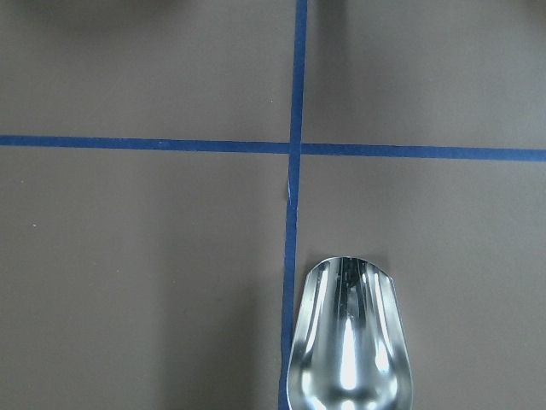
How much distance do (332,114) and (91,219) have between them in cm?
24.4

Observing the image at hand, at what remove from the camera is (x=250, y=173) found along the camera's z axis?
361 mm

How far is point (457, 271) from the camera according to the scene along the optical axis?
0.346 metres

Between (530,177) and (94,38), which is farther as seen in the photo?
(94,38)

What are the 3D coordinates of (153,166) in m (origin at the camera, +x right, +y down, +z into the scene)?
(-0.111, -0.035, 0.367)

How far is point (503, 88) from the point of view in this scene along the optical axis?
0.345 metres

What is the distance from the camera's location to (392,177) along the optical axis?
35.1cm

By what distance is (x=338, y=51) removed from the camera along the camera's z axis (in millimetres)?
356

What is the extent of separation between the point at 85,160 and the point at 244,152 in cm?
15.1

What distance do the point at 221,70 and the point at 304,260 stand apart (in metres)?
0.190

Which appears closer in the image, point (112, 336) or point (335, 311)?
point (335, 311)

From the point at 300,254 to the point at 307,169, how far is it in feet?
0.255

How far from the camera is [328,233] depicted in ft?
1.164

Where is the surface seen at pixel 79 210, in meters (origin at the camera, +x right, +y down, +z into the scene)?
(-0.183, 0.007, 0.372)

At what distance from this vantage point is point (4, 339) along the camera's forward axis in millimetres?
375

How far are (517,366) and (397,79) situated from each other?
274 mm

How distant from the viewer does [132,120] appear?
0.369 meters

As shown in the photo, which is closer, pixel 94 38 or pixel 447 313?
pixel 447 313

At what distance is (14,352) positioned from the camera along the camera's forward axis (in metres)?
0.374

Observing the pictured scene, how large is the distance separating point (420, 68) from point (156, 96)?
241 mm

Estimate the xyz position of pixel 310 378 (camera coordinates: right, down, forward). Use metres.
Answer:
(0.032, 0.150, 0.336)
